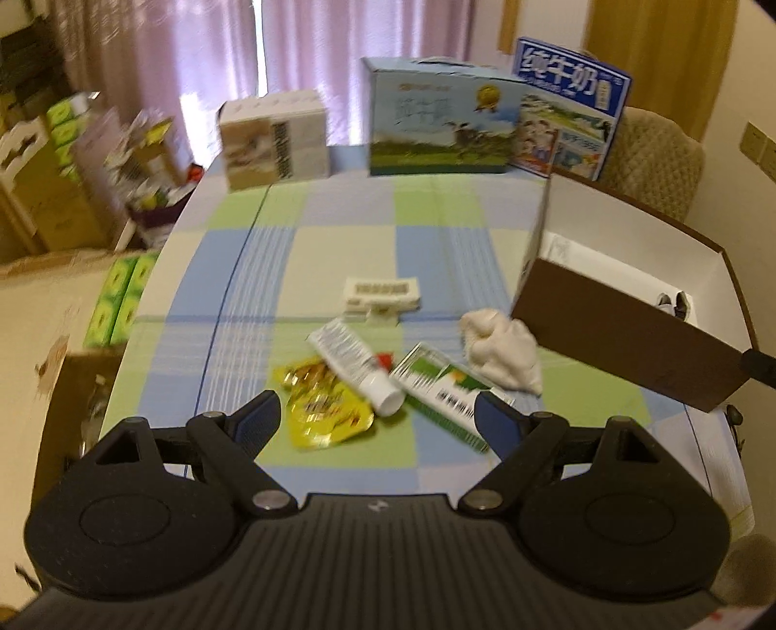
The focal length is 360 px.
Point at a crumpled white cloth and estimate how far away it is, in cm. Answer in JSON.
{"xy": [504, 354], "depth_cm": 33.0}
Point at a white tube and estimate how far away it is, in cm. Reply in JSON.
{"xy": [356, 361], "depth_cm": 34.3}
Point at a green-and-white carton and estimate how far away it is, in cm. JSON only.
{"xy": [448, 395], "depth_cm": 32.1}
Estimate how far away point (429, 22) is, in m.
1.073
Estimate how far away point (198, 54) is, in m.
1.073
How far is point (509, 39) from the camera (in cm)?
78.2
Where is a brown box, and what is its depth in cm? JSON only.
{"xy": [625, 349], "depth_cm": 33.2}
